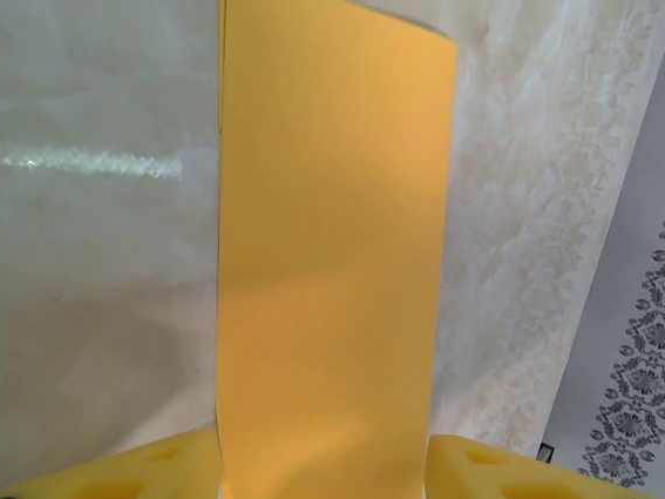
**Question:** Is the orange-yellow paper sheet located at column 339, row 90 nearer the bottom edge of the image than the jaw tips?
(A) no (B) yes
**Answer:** A

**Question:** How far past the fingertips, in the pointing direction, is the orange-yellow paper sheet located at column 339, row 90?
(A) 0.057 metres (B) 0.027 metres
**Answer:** A

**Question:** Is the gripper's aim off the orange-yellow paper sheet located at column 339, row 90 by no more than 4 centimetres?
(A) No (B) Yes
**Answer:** A

